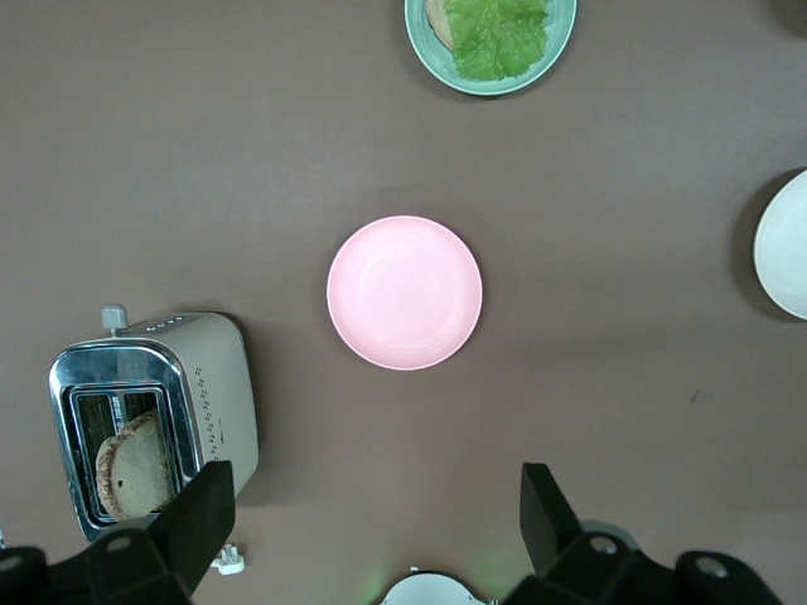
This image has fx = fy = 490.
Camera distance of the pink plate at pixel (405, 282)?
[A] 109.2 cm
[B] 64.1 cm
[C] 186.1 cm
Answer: [B] 64.1 cm
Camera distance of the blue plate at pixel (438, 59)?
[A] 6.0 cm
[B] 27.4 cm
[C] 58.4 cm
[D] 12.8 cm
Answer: [C] 58.4 cm
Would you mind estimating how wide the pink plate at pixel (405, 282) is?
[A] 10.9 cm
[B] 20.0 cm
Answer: [B] 20.0 cm
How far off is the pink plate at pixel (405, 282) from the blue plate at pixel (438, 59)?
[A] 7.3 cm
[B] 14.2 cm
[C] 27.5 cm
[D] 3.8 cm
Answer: [C] 27.5 cm
